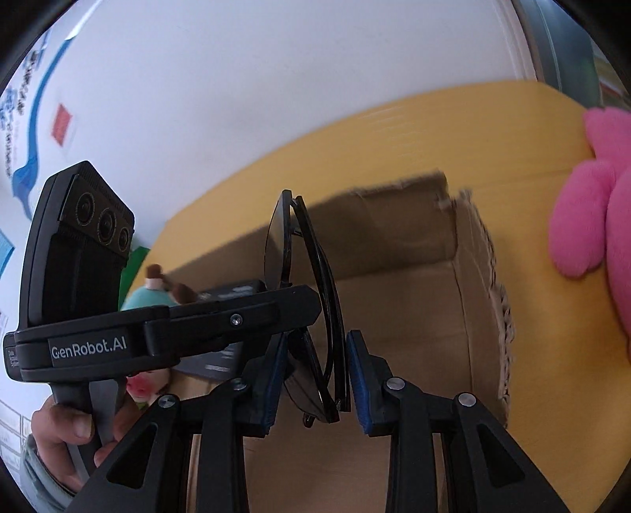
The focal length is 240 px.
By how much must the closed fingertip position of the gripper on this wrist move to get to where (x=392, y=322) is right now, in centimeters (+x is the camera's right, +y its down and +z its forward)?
(5.7, -0.1, 4.7)

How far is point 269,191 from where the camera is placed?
44.5 centimetres

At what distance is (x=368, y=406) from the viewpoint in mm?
69

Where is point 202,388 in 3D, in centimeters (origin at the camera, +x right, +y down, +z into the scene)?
(-13.1, 13.1, 23.8)

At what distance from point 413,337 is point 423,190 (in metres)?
0.101

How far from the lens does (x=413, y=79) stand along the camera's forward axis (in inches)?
15.39

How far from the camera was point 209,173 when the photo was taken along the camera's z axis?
2.195 feet

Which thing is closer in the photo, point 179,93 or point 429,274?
point 429,274

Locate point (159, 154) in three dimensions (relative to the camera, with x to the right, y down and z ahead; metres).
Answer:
(-0.507, -0.389, 0.598)

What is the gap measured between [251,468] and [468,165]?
1.278 ft

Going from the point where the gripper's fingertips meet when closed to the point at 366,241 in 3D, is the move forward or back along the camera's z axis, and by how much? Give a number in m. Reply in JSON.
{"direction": "forward", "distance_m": 0.059}

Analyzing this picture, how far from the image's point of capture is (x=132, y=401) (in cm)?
9.9

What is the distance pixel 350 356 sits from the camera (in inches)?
4.03

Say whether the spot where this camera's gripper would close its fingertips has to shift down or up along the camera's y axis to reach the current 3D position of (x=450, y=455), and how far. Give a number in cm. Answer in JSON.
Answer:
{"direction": "down", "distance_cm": 2.4}

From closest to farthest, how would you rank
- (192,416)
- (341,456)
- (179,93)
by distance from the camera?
1. (192,416)
2. (341,456)
3. (179,93)

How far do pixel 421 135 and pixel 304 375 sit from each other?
36.9 centimetres

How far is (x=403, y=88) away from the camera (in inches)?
16.38

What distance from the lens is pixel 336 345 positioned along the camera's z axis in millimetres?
119

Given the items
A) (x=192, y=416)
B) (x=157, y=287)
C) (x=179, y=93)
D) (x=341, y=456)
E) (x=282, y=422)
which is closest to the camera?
(x=192, y=416)

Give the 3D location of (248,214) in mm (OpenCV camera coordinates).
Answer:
(-125, -113, 433)

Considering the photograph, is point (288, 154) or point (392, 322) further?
point (288, 154)

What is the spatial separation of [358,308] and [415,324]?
51 millimetres

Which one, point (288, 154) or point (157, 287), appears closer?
point (157, 287)

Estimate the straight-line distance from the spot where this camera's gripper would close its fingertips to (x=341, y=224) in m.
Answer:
0.093

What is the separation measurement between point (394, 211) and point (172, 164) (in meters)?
0.770

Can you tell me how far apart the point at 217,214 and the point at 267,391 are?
0.536 metres

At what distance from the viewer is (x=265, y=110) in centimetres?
50.1
